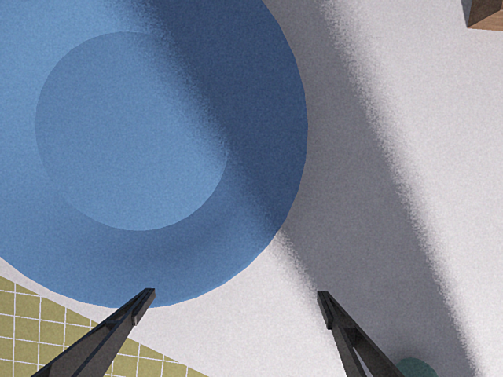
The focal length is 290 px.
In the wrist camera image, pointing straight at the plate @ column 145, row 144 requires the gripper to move up.
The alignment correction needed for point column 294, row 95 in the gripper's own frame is 1.2 inches right and 3.6 inches up.
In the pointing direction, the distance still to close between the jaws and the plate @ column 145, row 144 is 3.6 inches.
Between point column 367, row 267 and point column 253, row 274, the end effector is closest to point column 253, row 274.
